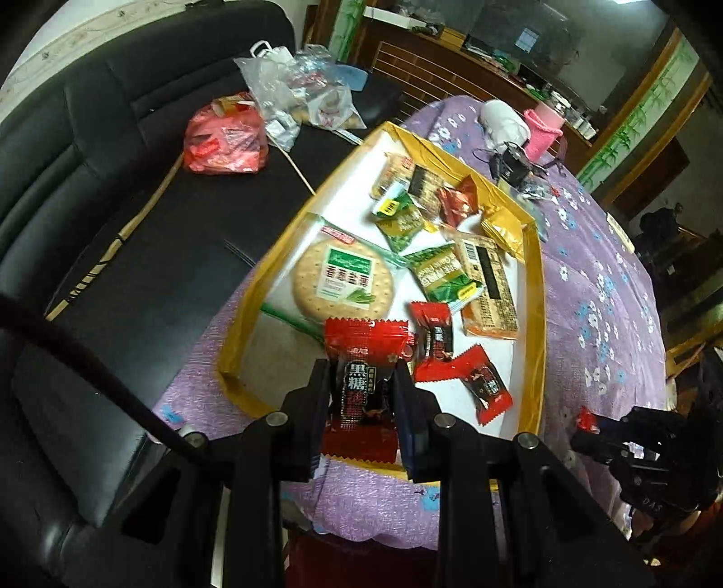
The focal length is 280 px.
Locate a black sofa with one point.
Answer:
(113, 158)

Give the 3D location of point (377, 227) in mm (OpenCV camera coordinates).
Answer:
(17, -65, 248)

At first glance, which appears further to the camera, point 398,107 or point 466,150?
point 398,107

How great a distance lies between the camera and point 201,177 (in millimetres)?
623

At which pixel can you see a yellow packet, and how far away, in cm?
(502, 225), 27.4 cm

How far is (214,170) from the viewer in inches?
23.99

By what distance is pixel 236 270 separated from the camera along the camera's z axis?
56.1 centimetres

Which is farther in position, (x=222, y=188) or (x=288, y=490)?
(x=222, y=188)

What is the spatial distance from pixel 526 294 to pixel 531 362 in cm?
8.4

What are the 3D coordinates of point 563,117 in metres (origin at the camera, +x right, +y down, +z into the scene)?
(0.430, -0.379, 0.368)

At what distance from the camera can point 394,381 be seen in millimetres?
105

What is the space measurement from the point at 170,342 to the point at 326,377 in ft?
1.674

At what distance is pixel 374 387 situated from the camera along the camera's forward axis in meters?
0.110

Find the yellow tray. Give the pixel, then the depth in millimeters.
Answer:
[535, 316], 236 millimeters

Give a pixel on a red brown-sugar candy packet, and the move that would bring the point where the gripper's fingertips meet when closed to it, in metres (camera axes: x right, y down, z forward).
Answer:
(365, 357), offset (0.003, -0.010, -0.014)

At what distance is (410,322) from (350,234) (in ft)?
0.279

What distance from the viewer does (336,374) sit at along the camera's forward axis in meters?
0.114

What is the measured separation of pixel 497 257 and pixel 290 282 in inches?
8.23

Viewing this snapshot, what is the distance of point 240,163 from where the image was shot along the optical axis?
0.620m

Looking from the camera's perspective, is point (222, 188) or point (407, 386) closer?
point (407, 386)

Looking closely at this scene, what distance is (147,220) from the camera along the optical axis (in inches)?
20.91
